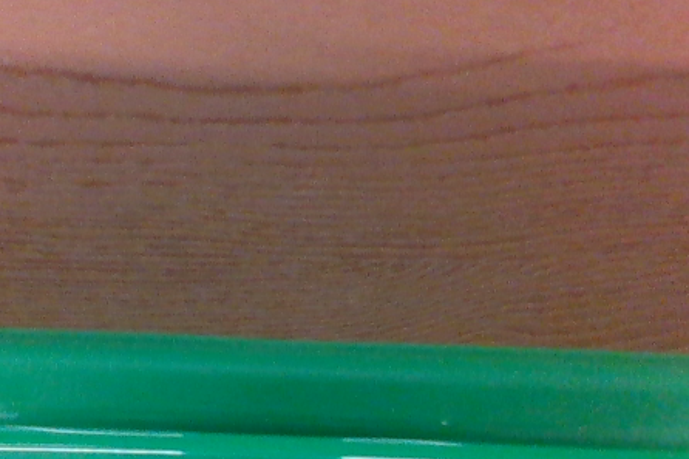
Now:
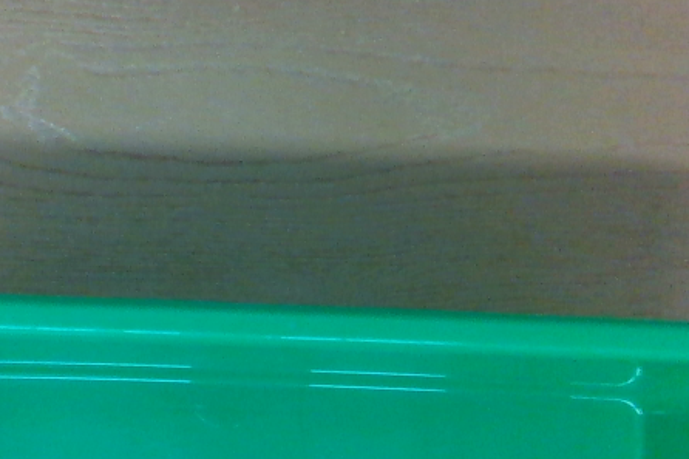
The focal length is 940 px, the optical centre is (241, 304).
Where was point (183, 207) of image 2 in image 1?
[163, 163]
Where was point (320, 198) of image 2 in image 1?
[390, 148]
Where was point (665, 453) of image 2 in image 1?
out of view
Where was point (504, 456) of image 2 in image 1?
out of view
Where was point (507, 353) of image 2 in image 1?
out of view
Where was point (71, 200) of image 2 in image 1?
out of view
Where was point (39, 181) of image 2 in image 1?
out of view
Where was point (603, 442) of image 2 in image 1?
out of view
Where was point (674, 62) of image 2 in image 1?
out of view
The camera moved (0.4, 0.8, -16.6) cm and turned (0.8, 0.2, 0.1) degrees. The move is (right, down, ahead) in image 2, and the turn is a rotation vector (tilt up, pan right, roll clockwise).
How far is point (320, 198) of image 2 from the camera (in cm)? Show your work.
Match in image 1: (390, 148)
Lens distortion: small
With the camera's turn undone = (390, 148) rotated by (-0.8, -0.2, -0.1) degrees = (386, 161)
Shift in x = 386 − 320 = 66 px
Pixels from centre = 386 − 241 = 145 px
Depth = (focal length × move right − pixels from centre × move ahead) / shift = (940 × 0.4 − 145 × (-16.6)) / 66 = (376 − (-2407)) / 66 = 2783 / 66 = 42.2 cm
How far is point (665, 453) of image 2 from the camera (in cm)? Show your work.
Match in image 1: out of view, so can't triangulate
Estimated depth ≈ 40.9 cm
